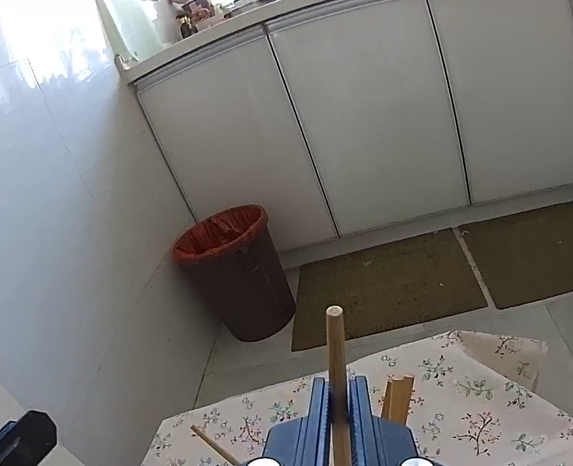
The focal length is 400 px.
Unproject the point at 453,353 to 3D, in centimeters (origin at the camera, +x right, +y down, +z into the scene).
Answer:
(20.6, 14.7, 45.5)

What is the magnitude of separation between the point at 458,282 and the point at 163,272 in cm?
75.9

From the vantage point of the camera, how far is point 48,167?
27.53 inches

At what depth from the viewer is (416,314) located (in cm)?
93.2

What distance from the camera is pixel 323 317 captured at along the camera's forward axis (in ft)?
3.463

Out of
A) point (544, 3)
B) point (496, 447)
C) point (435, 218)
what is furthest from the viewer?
point (435, 218)

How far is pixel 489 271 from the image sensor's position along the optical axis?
953 mm

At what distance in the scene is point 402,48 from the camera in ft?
3.009

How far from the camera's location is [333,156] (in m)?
1.091

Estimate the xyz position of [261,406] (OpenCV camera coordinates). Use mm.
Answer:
(-39, 231, 509)

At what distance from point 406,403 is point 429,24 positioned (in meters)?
0.943

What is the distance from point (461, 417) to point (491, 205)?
34.95 inches

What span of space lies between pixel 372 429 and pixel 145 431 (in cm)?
81.8

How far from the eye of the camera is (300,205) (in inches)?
46.33

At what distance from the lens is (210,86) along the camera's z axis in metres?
1.027

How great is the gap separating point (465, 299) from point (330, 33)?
0.743 m

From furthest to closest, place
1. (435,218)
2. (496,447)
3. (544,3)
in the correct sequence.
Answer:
(435,218) → (544,3) → (496,447)

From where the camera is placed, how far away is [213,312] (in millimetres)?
1188

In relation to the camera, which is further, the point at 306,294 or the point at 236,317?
the point at 306,294

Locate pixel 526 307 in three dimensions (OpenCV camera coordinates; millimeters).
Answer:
(551, 160, 802)

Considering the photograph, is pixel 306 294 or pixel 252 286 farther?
pixel 306 294

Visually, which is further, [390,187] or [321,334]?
[390,187]

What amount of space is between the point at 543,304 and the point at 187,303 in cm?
91.2
